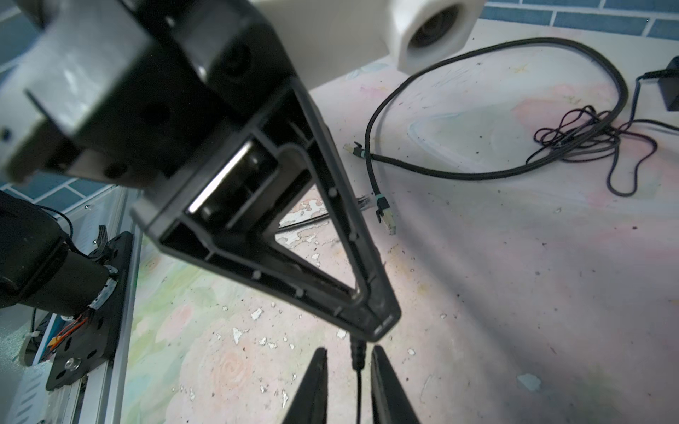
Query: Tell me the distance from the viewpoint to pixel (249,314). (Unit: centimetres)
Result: 23.9 centimetres
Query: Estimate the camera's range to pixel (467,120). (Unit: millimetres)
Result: 306 millimetres
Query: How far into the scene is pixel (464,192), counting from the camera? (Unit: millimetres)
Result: 247 millimetres
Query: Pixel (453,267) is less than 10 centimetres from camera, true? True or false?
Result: false
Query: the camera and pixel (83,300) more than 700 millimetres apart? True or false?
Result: false
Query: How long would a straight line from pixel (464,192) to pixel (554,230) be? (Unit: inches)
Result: 3.1 inches
